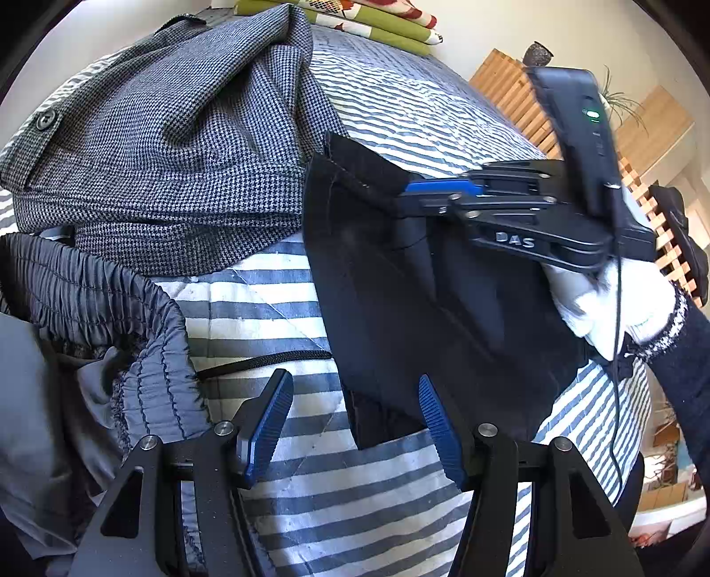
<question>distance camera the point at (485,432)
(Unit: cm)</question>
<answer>7.1</answer>
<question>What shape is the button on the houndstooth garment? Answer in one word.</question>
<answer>Round</answer>
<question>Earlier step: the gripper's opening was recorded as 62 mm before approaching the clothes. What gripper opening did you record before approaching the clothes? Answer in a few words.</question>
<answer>62 mm</answer>
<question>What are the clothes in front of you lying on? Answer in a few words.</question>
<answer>A striped quilted bed cover</answer>
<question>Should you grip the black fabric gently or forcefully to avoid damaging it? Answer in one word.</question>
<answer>Gently</answer>
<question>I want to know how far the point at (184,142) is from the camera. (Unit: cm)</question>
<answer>11.6</answer>
